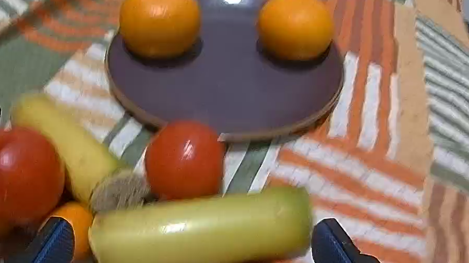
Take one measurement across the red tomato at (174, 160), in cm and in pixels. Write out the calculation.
Real span ≈ 4.2 cm
Edges: (144, 160), (223, 160)
Span in the image = 223 - 144 = 79 px
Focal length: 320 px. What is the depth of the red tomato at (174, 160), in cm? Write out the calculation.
Depth = focal length * real span / span in the image = 320 * 4.2 / 79 = 17.0 cm
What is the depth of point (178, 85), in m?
0.244
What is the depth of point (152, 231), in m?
0.143
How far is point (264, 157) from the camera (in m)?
0.202
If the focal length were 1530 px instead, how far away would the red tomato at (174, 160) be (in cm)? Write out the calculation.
Depth = focal length * real span / span in the image = 1530 * 4.2 / 79 = 81.3 cm
